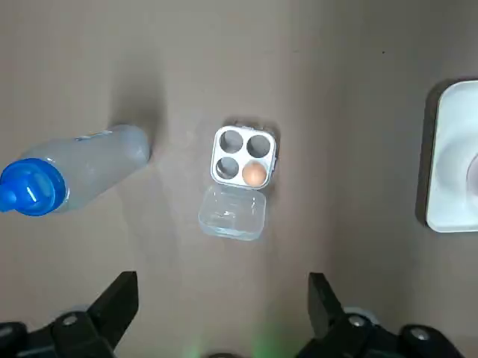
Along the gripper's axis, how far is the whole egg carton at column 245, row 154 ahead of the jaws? The approach depth from the fingertips to the whole egg carton at column 245, row 154 is about 35.2 cm.
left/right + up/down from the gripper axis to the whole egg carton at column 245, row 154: Lining up the fingers on the whole egg carton at column 245, row 154 means moving them 1.1 cm right and 5.5 cm up.
